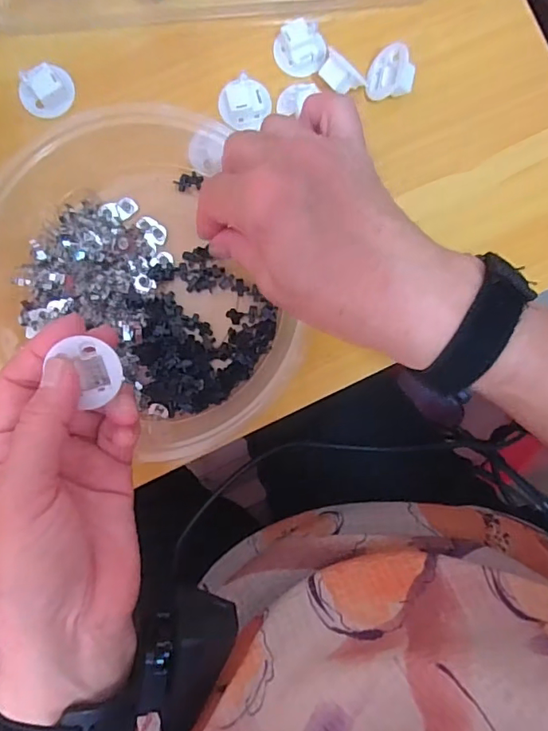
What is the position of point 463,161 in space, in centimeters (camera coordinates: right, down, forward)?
(12.2, -13.2, 32.8)

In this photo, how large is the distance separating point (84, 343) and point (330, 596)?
0.184 metres

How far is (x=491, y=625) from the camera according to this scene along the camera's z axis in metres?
0.248

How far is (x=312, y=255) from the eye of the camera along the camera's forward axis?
0.206 m

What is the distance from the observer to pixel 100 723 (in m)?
0.208

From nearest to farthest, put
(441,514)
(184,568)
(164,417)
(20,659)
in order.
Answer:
(20,659), (164,417), (441,514), (184,568)

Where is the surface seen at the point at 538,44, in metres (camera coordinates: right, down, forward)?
(0.173, -0.210, 0.333)

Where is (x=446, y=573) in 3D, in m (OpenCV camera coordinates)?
(0.091, 0.110, 0.268)

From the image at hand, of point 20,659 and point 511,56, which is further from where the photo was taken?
point 511,56

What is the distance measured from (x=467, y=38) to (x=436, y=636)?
0.356 metres

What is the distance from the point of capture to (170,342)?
305mm

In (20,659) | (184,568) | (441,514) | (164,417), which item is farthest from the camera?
(184,568)

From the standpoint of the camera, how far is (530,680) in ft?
0.633

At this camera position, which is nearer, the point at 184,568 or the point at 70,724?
the point at 70,724

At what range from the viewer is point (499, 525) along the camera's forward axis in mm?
339

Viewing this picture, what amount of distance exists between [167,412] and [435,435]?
233 millimetres

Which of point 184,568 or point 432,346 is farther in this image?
point 184,568

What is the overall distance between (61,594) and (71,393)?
0.078m

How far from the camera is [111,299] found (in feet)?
1.003

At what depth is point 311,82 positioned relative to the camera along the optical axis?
320 mm

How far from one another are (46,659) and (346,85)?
337 millimetres

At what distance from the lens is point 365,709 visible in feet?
0.750

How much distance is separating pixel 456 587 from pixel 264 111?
0.975 ft
